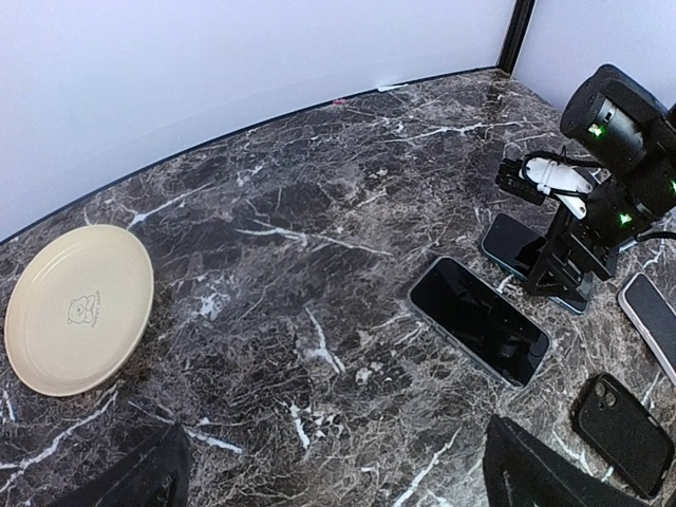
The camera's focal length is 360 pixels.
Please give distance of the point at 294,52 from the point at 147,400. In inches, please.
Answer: ~18.8 inches
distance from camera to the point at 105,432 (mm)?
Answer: ~260 millimetres
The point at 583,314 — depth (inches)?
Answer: ~13.2 inches
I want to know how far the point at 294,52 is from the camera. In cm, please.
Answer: ~46.9 centimetres
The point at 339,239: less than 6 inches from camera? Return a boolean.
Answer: false
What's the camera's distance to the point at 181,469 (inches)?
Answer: ~3.4 inches
